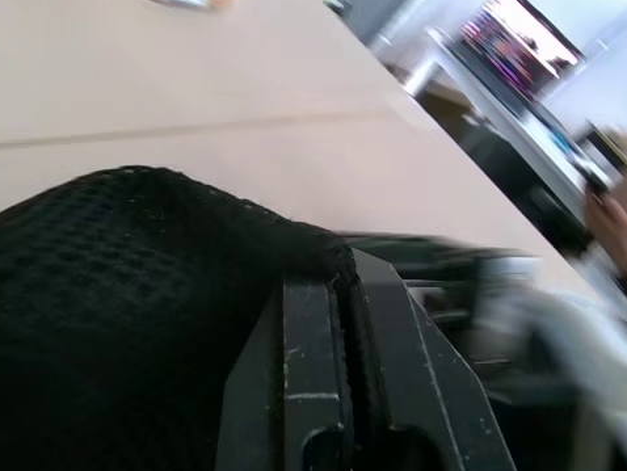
**Question:** Is the spot at pixel (316, 348) at less than 10 centimeters from the camera? (yes/no)
**Answer:** yes

**Question:** From where this photo was taken, how far away is the spot at pixel (304, 235)? Reply in plain English.
**Answer:** The z-distance from the camera to the spot at pixel (304, 235) is 9 centimeters.

**Question:** How much farther off is the spot at pixel (227, 231) than the spot at pixel (331, 303)? Reply in plain English.
**Answer:** Along the optical axis, the spot at pixel (227, 231) is offset behind the spot at pixel (331, 303) by 2 centimeters.

